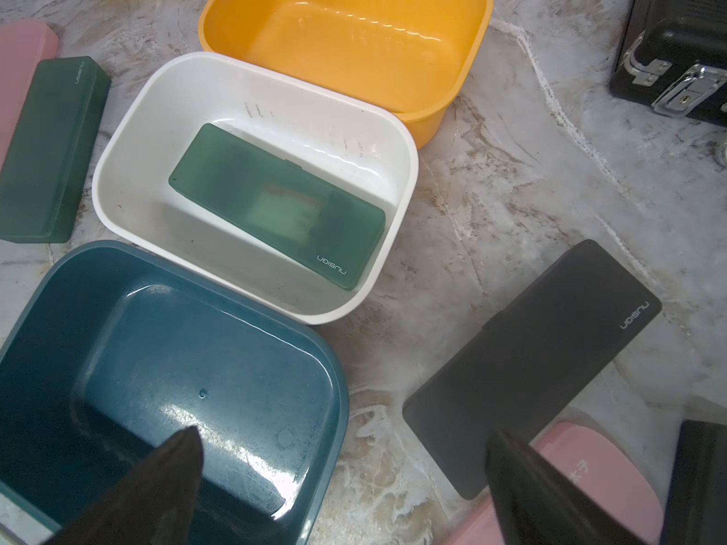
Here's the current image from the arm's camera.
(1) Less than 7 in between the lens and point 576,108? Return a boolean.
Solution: false
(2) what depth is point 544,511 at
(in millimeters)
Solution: ~74 mm
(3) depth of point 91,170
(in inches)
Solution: ~12.3 in
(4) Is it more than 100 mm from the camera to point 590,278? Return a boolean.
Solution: true
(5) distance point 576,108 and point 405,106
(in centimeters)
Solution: ~16.4 cm
